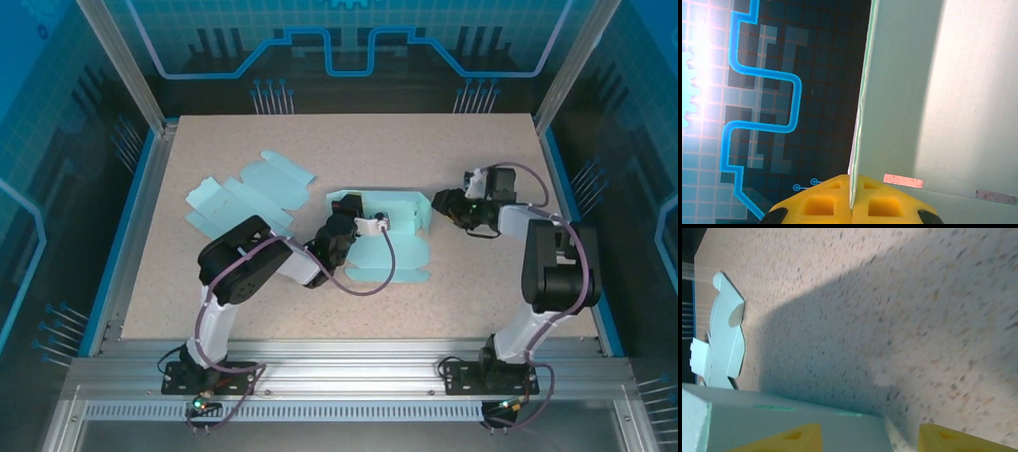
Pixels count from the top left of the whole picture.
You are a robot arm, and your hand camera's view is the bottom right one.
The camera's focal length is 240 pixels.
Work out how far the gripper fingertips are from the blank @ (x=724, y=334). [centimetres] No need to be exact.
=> Roughly 44 centimetres.
